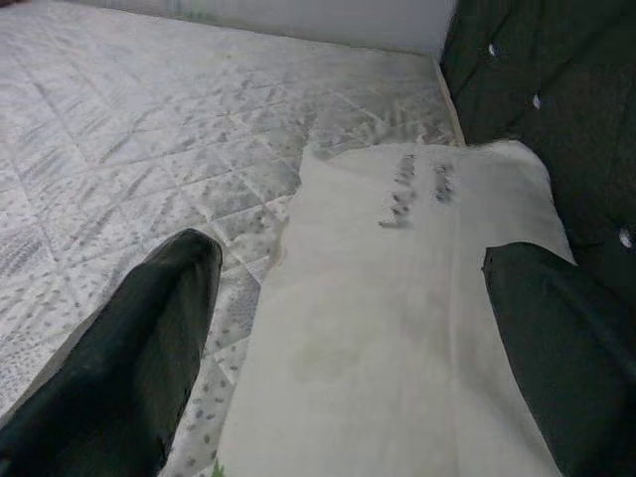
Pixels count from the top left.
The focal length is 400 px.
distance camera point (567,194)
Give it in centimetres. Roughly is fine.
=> I'd estimate 47 centimetres.
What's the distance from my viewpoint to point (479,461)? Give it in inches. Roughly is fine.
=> I'd estimate 9 inches.
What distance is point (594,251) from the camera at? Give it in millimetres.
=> It's 409 millimetres away.
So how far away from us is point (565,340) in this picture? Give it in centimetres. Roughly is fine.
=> 7 centimetres from the camera.
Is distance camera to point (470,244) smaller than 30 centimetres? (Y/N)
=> N
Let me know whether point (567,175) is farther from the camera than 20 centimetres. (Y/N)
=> Y
